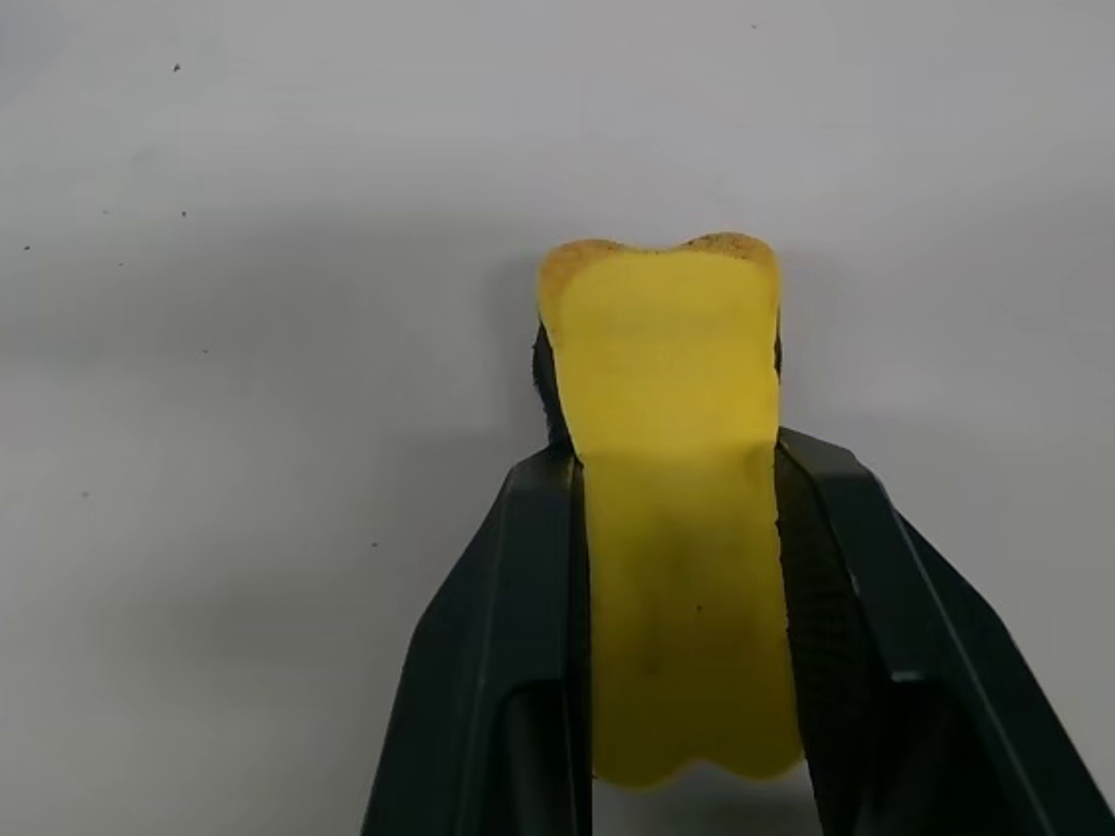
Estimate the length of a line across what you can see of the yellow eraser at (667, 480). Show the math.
Real size ≈ 5.9 cm
Opposite edges: (657, 250), (681, 767)
Size in the image = √((681 - 657)² + (767 - 250)²) = 518 px
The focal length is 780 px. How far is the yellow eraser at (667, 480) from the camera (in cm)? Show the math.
Distance = focal length × real size / size in the image = 780 × 5.9 / 518 = 8.9 cm
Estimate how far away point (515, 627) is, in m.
0.065
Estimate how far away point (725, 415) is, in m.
0.092
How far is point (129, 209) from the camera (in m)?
0.123
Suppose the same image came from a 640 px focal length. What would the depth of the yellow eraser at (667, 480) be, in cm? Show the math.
Distance = focal length × real size / size in the image = 640 × 5.9 / 518 = 7.3 cm
